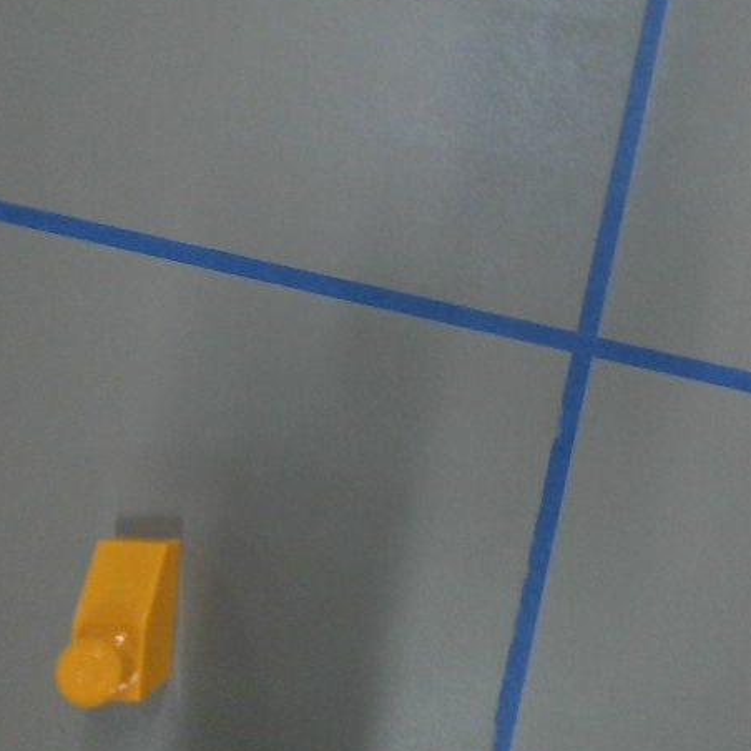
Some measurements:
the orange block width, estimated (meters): 0.043
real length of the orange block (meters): 0.068
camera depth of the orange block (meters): 0.304
